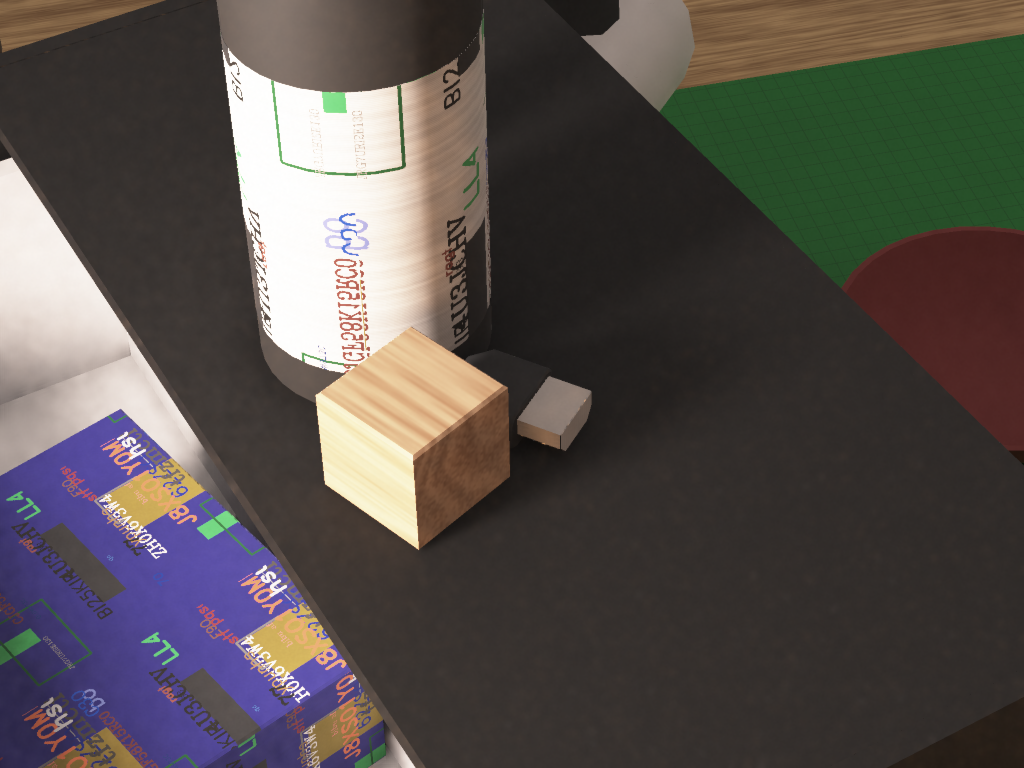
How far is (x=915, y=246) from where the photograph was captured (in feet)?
3.39

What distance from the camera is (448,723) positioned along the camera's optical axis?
21.18 inches

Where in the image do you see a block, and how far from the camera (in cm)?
(414, 436), 55.9 cm

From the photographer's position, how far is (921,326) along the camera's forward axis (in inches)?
40.75

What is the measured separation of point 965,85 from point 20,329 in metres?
0.59

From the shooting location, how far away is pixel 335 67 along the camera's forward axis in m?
0.53

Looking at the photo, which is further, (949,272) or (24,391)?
(949,272)

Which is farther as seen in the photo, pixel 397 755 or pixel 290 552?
pixel 397 755

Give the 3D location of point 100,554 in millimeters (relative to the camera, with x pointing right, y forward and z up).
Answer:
(-129, 686, -53)

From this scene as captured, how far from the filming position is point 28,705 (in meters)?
0.64

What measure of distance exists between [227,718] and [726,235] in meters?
0.21

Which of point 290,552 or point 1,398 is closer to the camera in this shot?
point 290,552

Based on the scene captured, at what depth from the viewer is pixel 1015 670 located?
0.55m

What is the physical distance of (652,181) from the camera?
687mm

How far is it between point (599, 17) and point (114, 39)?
30.2 cm

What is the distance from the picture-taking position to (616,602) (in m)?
0.56

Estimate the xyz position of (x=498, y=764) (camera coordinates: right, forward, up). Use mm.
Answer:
(-3, 529, -92)

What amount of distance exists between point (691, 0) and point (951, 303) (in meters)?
1.82
